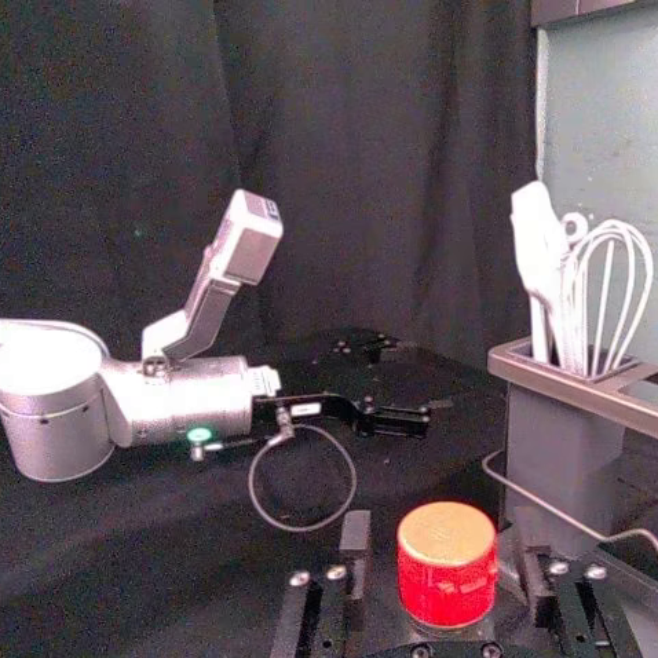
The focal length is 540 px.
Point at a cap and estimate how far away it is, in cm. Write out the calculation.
Pixel: (448, 565)
Endpoints: (447, 501), (447, 629)
Span in pixels = 629 - 501 = 128 px
Real span ~ 2.9 cm
Depth = focal length * real span / span in pixels = 540 * 2.9 / 128 = 12.2 cm
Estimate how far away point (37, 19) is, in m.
0.609
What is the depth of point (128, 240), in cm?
71.3
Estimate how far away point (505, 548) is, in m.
0.379
